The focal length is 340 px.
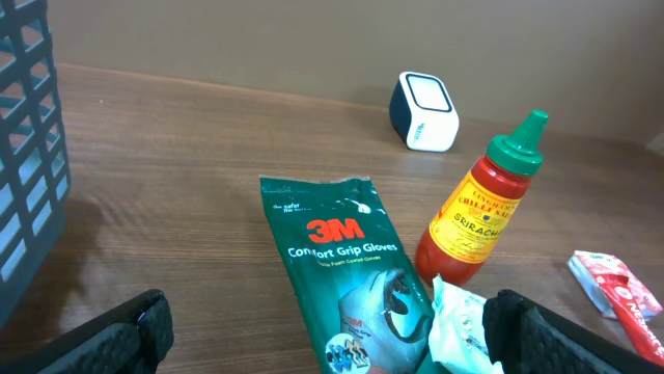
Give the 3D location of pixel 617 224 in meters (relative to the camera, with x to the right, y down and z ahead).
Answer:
(0.436, 0.057, 0.509)

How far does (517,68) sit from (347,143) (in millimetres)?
414

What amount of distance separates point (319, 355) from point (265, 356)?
44mm

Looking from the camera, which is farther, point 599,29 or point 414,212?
point 599,29

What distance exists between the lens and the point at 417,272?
1.132 feet

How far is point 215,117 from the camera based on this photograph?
494mm

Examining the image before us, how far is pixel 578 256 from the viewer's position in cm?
39.4

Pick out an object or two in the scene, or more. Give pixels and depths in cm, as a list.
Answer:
- red tube [614, 288]: 35.2 cm
- scanner [424, 110]: 52.7 cm
- bottle [479, 216]: 28.3 cm

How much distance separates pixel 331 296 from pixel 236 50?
45.2 centimetres

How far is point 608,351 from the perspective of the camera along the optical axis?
6.1 cm

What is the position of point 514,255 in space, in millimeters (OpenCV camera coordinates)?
(216, 80, 399)

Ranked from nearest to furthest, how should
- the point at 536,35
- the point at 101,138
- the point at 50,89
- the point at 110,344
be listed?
the point at 110,344
the point at 50,89
the point at 101,138
the point at 536,35

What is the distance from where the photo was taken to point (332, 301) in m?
0.271

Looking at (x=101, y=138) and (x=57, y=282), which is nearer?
(x=57, y=282)

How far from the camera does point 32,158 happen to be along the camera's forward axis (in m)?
0.218

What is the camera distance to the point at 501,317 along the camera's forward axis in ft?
0.304

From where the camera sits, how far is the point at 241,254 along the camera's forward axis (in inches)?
12.42

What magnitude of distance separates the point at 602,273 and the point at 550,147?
1.346 feet
